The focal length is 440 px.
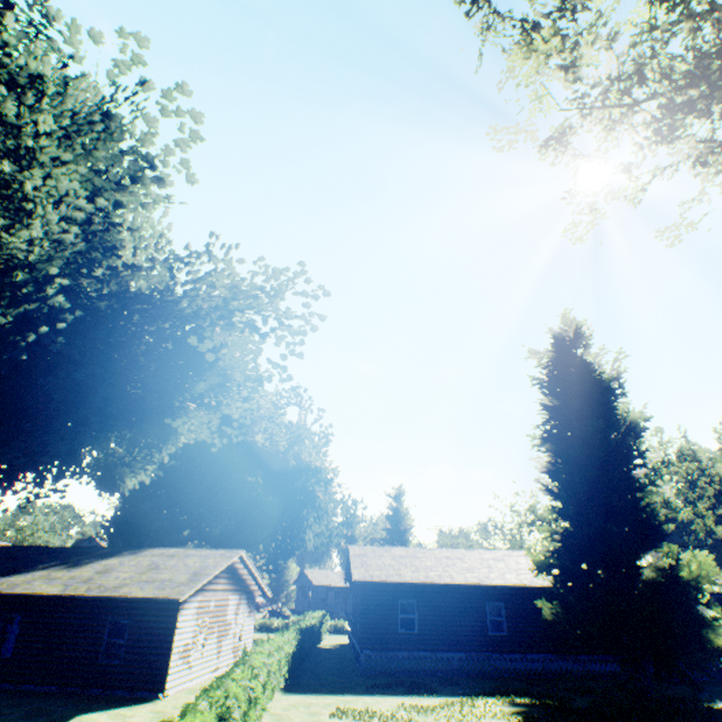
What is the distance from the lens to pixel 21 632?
1818cm

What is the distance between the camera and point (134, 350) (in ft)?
62.5

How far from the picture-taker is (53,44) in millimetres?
16831

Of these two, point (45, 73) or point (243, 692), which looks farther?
point (45, 73)

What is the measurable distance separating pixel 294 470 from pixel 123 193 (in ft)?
87.2

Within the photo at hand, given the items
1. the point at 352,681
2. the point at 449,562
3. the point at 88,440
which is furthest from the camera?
the point at 449,562

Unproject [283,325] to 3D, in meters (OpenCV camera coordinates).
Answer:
(-3.10, -1.38, 17.40)

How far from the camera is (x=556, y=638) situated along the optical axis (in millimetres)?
23994

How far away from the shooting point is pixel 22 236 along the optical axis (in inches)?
450

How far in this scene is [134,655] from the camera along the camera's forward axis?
17339 mm

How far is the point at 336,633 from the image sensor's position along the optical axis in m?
41.9

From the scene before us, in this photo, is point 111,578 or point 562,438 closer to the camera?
point 111,578

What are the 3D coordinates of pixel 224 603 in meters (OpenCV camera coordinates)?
(-7.12, 12.71, 22.29)

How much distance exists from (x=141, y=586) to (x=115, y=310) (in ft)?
38.3

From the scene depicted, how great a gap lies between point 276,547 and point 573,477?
29.0 m

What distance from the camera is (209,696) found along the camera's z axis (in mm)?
9955

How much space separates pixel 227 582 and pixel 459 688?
41.1 ft

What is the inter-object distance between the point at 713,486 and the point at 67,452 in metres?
57.1

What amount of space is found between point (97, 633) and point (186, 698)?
467 centimetres

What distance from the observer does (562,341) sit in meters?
28.6

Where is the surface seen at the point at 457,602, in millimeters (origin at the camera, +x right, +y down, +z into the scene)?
(5496, 13760, 24455)

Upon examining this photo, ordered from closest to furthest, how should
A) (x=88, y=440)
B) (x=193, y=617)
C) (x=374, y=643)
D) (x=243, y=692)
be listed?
(x=243, y=692) < (x=88, y=440) < (x=193, y=617) < (x=374, y=643)

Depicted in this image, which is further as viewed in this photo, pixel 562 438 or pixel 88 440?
pixel 562 438
